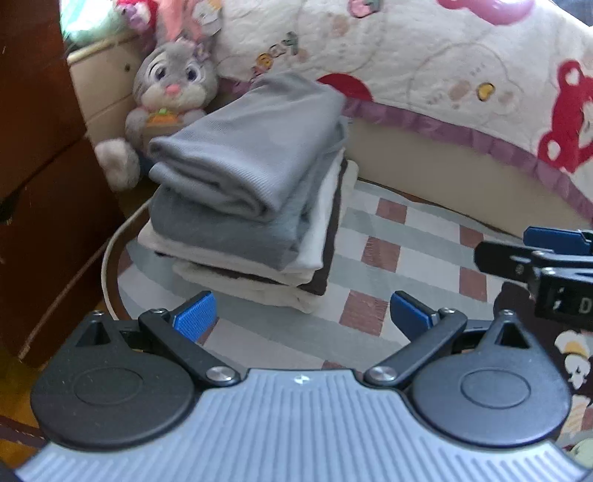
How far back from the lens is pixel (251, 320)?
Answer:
It's roughly 42.7 centimeters from the lens.
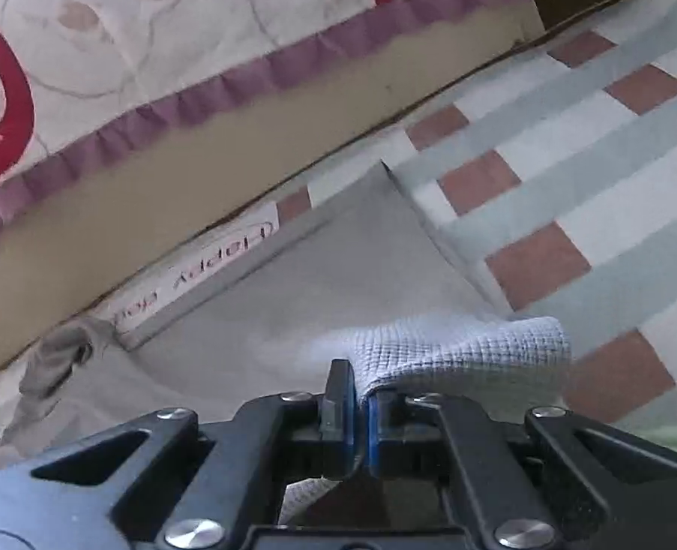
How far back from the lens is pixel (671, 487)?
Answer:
It's roughly 6.1 centimeters from the lens.
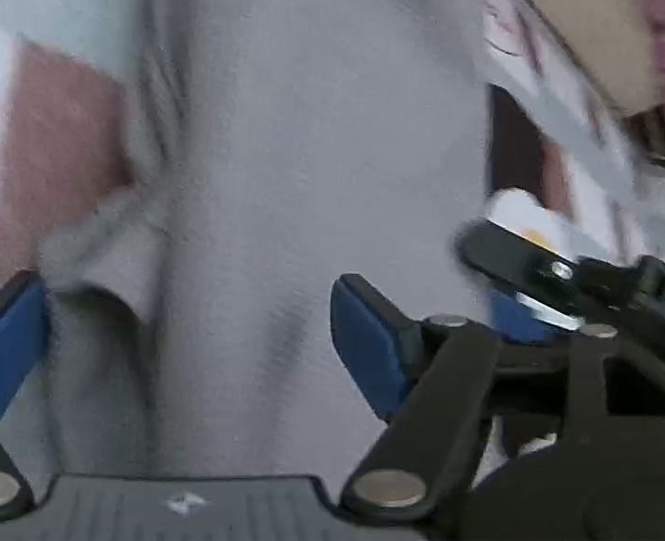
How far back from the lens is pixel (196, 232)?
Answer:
It's roughly 15.6 centimeters from the lens.
